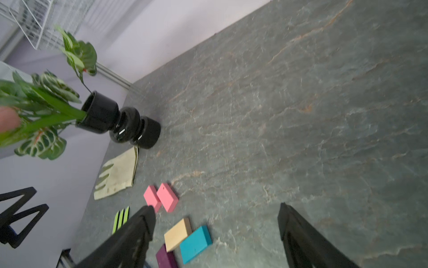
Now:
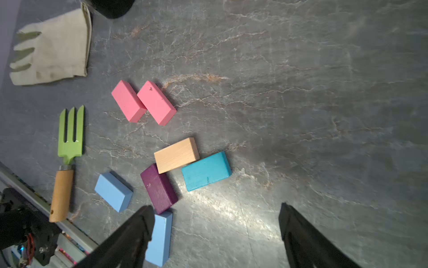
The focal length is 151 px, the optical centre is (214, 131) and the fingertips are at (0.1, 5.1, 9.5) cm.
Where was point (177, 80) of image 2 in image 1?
[178, 178]
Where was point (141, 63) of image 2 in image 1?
[160, 171]
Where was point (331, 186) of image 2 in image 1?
[275, 242]
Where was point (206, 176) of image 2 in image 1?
[194, 248]
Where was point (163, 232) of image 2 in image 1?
out of view
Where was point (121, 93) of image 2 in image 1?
[148, 194]
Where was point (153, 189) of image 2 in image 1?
[163, 266]
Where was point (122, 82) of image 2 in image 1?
[149, 186]
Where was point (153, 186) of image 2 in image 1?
[163, 264]
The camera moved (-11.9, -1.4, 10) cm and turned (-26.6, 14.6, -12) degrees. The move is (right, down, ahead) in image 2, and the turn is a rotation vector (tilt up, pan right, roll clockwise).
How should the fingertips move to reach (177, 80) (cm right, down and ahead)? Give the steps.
Match in image 1: (178, 178)
Lens distortion: small
Without the rotation = (178, 178) rotated by (26.6, -14.6, 12) degrees = (132, 94)
Parallax in x = 132 − 177 = -45 px
Pixels from centre = 132 − 214 = -82 px
Depth = (focal length × move right − pixels from centre × move ahead) / parallax = (151 × (-11.9) − (-82) × 10) / (-45) = (-1796.9 − (-820)) / (-45) = -976.9 / (-45) = 21.7 cm
Right of the camera ≈ -5.4 cm
Down from the camera ≈ -6.9 cm
Offset = (right, down, depth) − fingertips = (-5.4, -6.9, 21.7) − (0.1, 5.1, 9.5) = (-5.5, -12.0, 12.2) cm
Would closing now pinch that exact spot? no
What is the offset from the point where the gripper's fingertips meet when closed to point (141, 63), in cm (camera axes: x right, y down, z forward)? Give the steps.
Match in image 1: (160, 171)
Lens distortion: small
Without the rotation = (160, 171) rotated by (26.6, -14.6, 12) degrees = (110, 82)
Parallax in x = 110 − 141 = -31 px
Pixels from centre = 110 − 214 = -104 px
Depth = (focal length × move right − pixels from centre × move ahead) / parallax = (151 × (-11.9) − (-104) × 10) / (-31) = (-1796.9 − (-1040)) / (-31) = -756.9 / (-31) = 24.4 cm
Right of the camera ≈ -11.9 cm
Down from the camera ≈ -10.3 cm
Offset = (right, down, depth) − fingertips = (-11.9, -10.3, 24.4) − (0.1, 5.1, 9.5) = (-12.0, -15.4, 14.9) cm
Would closing now pinch that exact spot? no
